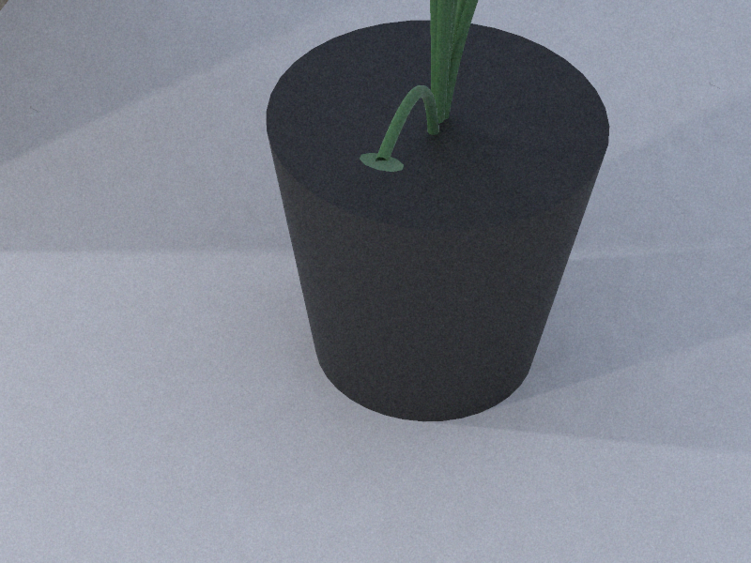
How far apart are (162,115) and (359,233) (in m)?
0.237

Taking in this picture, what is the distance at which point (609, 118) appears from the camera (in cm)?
95.2

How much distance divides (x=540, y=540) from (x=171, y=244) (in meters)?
0.214

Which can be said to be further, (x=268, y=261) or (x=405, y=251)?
(x=268, y=261)

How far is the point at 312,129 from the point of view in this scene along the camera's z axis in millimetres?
760

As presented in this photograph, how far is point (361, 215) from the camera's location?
72.5 centimetres

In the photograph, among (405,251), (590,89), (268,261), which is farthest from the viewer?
(268,261)

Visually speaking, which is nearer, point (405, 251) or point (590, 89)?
point (405, 251)

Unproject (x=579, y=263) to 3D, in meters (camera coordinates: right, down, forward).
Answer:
(0.084, -0.008, 0.879)

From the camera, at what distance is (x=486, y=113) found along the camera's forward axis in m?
0.770

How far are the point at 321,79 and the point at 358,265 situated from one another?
0.258ft

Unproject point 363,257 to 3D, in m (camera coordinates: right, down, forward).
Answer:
(-0.004, -0.008, 0.742)

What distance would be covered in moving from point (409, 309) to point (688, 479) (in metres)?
0.127

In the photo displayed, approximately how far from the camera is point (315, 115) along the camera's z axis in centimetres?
76.6

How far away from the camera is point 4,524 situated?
2.509 ft

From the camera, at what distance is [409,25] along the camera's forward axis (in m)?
0.809

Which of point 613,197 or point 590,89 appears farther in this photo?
point 613,197

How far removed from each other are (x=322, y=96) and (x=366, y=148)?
0.112 feet

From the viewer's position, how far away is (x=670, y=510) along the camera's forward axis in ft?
2.553

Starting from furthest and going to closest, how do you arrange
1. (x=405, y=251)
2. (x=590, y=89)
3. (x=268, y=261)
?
(x=268, y=261)
(x=590, y=89)
(x=405, y=251)

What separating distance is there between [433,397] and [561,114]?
4.59 inches

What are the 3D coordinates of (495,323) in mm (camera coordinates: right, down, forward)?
(43, 15, 769)

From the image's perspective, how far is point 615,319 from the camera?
2.802ft
